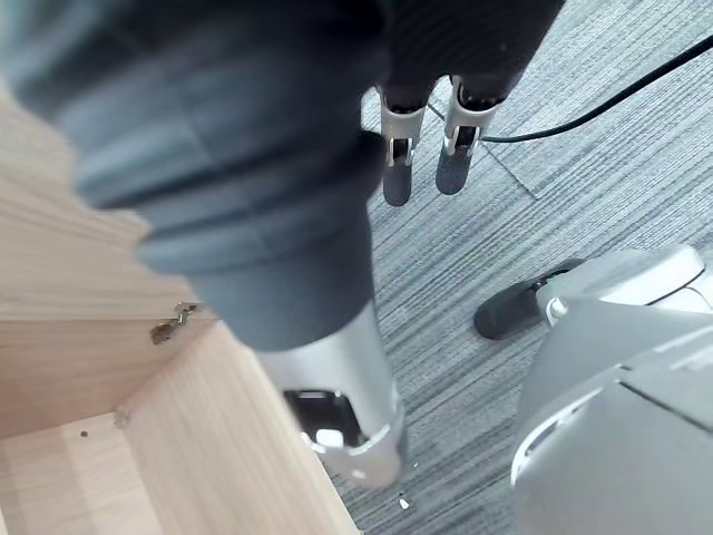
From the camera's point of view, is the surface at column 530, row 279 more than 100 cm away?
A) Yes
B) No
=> B
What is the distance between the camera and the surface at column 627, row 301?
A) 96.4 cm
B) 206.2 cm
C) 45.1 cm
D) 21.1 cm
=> D
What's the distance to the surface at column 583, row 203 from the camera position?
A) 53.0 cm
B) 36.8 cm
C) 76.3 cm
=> A
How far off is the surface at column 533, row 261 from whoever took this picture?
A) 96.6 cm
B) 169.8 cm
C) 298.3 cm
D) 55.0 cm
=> D
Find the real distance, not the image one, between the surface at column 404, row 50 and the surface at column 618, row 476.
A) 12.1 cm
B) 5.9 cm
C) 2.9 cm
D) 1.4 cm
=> A
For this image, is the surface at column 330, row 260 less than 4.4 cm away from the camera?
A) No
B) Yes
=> A
